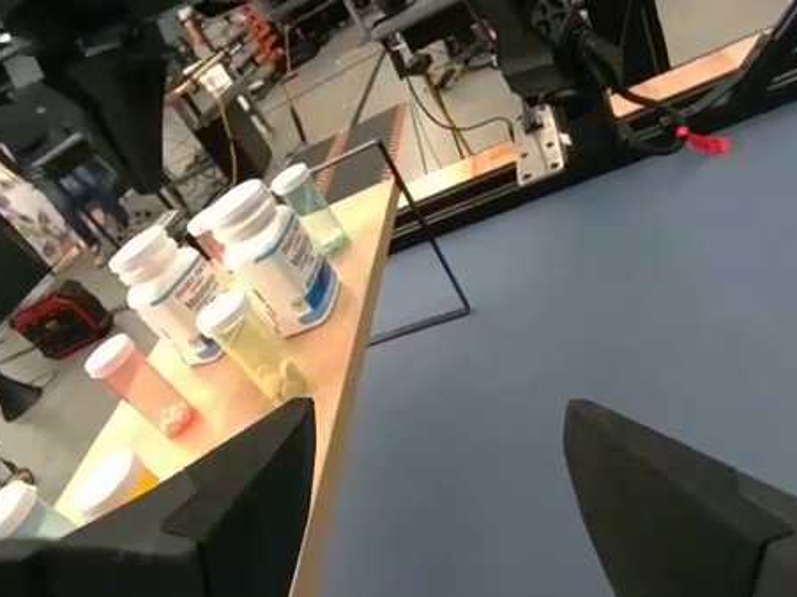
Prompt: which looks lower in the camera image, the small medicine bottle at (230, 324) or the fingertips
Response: The fingertips.

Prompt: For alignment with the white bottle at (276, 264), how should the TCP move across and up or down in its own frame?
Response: Left: 73 millimetres, down: 21 millimetres.

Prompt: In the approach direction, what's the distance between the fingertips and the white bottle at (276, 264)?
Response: 208 millimetres.

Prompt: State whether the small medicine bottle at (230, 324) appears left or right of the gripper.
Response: Left.

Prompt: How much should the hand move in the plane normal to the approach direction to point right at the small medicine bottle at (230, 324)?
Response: Left: 84 millimetres, down: 34 millimetres.

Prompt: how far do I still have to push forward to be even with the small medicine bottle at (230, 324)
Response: 149 millimetres.

